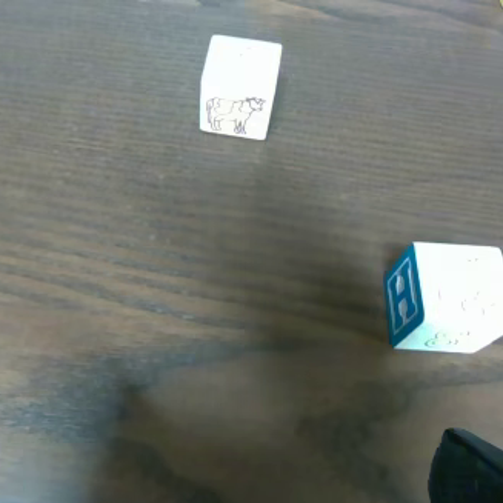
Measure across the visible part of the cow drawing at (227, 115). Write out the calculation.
True span ≈ 2.0 cm
Edges: (206, 115), (251, 115)
Span in pixels = 251 − 206 = 45 px
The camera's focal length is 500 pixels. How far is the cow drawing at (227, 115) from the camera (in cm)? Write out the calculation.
Distance = focal length × true span ÷ span in pixels = 500 × 2.0 ÷ 45 = 22.2 cm
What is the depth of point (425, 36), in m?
0.261
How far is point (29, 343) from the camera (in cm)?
18.7
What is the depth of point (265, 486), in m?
0.168
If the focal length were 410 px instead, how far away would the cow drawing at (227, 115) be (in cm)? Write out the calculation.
Distance = focal length × true span ÷ span in pixels = 410 × 2.0 ÷ 45 = 18.2 cm
